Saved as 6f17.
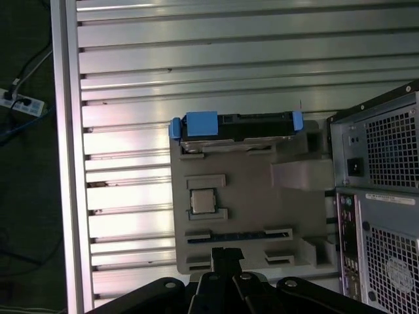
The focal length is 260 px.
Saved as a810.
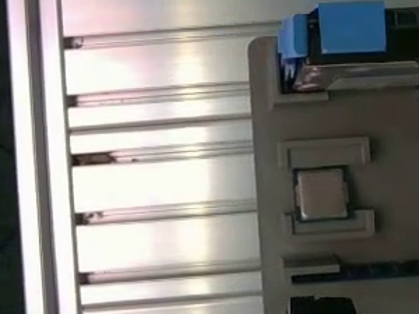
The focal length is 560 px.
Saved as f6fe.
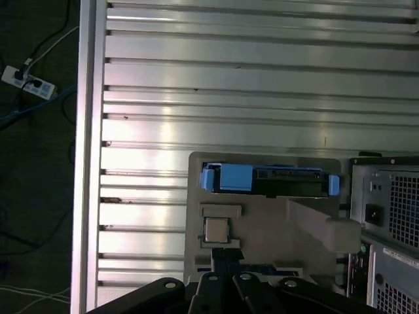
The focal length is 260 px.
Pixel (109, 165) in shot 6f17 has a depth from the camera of 37.6 cm.
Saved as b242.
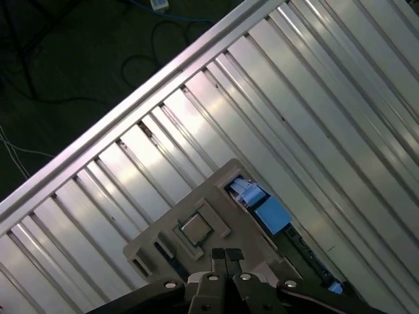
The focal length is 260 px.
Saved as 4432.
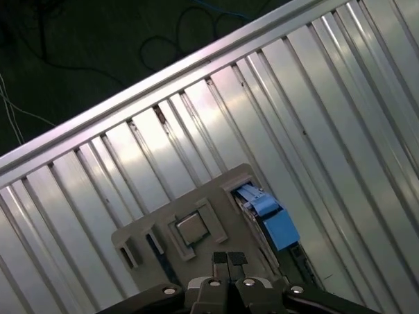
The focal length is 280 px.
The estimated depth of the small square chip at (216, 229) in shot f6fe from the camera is 35.6 cm.
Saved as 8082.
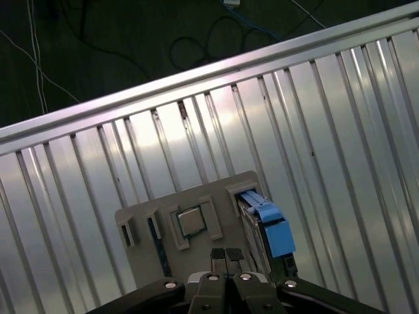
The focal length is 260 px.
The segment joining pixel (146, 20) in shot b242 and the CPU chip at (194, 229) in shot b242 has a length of 115.1 cm.
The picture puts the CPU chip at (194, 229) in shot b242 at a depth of 35.4 cm.
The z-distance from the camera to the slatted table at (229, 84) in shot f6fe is 37.5 cm.
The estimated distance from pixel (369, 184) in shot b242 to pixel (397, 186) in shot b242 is 4.3 cm.
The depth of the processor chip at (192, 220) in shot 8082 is 35.5 cm.
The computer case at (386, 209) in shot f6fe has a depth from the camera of 31.7 cm.
